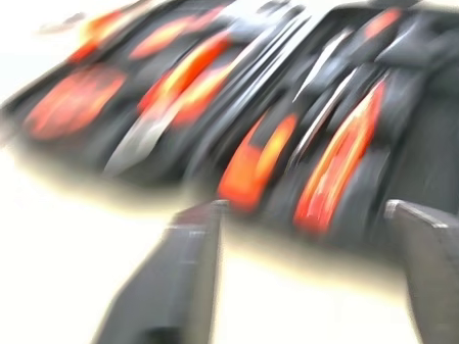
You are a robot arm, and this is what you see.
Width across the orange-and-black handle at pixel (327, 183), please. 1.8cm, roughly.
